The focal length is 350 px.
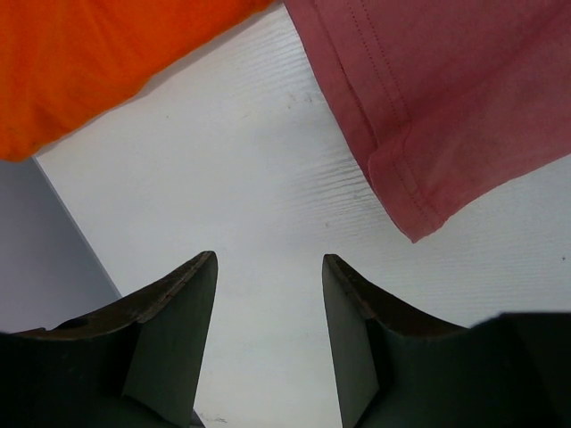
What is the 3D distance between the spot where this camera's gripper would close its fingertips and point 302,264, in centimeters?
10.6

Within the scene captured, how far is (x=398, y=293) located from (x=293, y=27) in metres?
0.178

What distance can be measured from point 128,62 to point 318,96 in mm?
109

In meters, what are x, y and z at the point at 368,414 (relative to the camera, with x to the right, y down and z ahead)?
(0.020, 0.046, 0.081)

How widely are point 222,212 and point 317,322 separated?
11.3cm

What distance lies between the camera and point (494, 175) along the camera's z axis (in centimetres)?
17.8

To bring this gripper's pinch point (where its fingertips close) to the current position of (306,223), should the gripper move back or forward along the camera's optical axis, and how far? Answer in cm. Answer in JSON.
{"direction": "forward", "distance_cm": 8.6}

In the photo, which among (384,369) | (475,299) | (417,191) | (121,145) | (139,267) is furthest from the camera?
(139,267)

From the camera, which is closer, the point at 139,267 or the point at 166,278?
the point at 166,278

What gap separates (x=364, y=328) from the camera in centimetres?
8.2

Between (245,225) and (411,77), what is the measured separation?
14.3cm

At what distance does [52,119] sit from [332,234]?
20.1 centimetres

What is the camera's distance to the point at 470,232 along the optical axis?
0.665 ft

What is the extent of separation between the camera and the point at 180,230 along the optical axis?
27.5 cm

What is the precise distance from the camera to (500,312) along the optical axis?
0.722 ft

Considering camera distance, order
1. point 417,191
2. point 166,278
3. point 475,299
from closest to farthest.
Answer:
1. point 166,278
2. point 417,191
3. point 475,299

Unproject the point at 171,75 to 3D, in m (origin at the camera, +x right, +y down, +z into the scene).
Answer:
(-0.069, -0.090, 0.217)

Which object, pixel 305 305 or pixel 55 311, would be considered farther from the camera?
pixel 55 311

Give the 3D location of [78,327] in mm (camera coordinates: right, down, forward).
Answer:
(-41, 22, 70)

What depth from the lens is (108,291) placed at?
0.347m

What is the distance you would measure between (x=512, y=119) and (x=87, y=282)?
0.375m

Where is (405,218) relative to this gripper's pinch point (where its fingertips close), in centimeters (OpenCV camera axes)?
(7.4, -1.8, 4.4)

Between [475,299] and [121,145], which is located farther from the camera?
[121,145]

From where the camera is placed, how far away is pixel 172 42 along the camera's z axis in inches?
7.04

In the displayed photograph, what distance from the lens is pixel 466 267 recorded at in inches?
8.40

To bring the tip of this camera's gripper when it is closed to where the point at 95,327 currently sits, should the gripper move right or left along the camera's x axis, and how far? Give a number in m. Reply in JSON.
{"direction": "left", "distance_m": 0.033}

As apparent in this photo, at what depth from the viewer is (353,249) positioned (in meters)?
0.233
